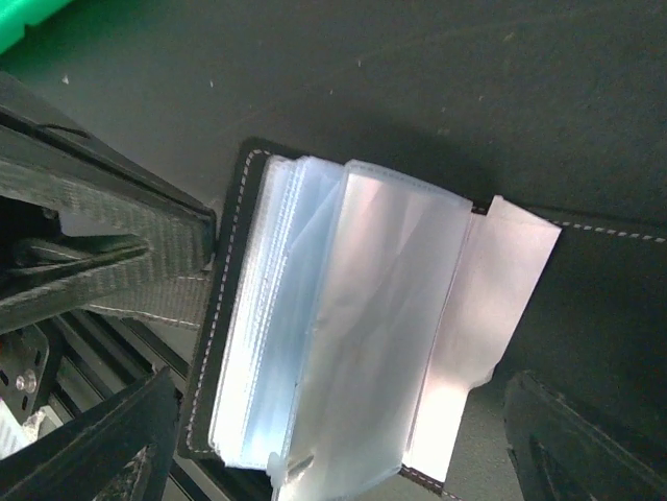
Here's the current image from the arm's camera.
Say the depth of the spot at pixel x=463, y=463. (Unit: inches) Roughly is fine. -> 6
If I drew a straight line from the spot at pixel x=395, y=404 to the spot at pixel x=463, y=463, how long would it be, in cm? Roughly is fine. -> 4
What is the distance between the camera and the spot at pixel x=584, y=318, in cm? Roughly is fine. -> 13
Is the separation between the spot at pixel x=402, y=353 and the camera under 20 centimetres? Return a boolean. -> true
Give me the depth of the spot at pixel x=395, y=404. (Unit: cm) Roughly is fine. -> 13
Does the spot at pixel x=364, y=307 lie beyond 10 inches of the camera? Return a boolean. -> false
